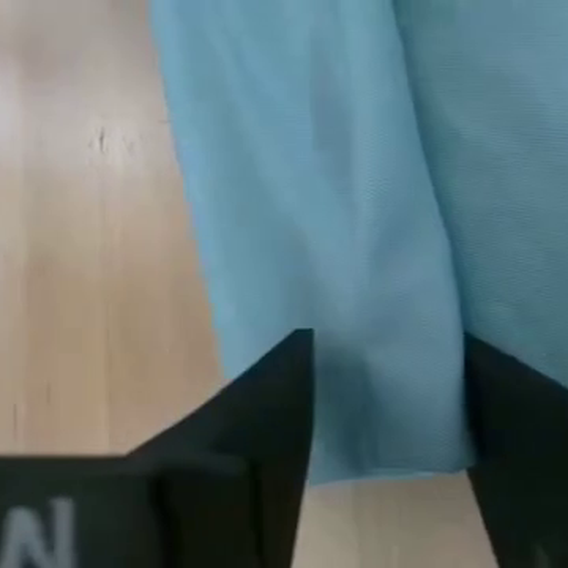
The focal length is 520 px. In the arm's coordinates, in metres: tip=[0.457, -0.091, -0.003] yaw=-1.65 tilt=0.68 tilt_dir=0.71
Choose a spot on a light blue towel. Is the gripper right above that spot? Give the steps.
Light blue towel: pixel (532, 172)
Spot straight below the gripper: (380, 372)
Error right in the picture ≈ 0.031 m
Error up in the picture ≈ 0.039 m
Picture right, in the arm's axes = (cos(yaw), sin(yaw)) = (cos(-1.65), sin(-1.65)) = (-0.079, -0.997)
Picture up, in the arm's axes = (-sin(yaw), cos(yaw)) = (0.997, -0.079)
Move = error right · picture right + error up · picture up = 0.031 · (-0.079, -0.997) + 0.039 · (0.997, -0.079) = (0.036, -0.034) m
New position = tip + move = (0.457, -0.091) + (0.036, -0.034) = (0.493, -0.125) m
Distance to move = √(0.036² + (-0.034)²) = 0.050 m
Lined up (within 0.02 m)? 0.050 ≥ 0.02, so no
